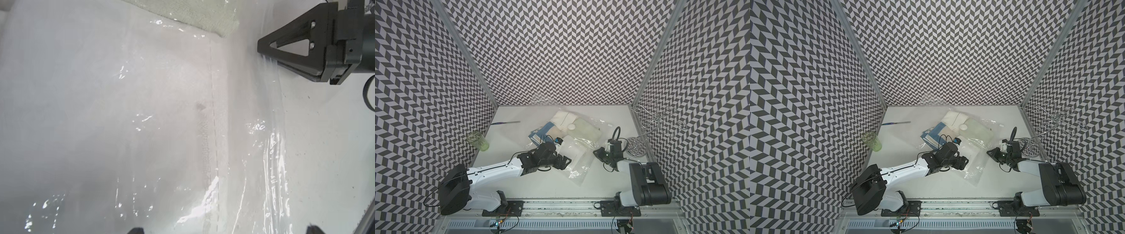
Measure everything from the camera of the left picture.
> So how far away from us is the white folded towel near (89, 112) in this picture? Use cm. Roughly is fine.
16 centimetres.
> Is the camera more than 30 centimetres away from pixel (38, 88)?
No.
> How far back from the lens is pixel (75, 94)? Use cm. Roughly is fine.
16 centimetres.
> What's the range from the camera to pixel (140, 75)? Use cm. Roughly is fine.
18 centimetres.
> Say the depth of pixel (272, 177). Use cm. Roughly is fine.
24 centimetres.
> What's the 3D distance pixel (75, 94) to pixel (140, 75)? Use cm. Roughly is fine.
5 centimetres.
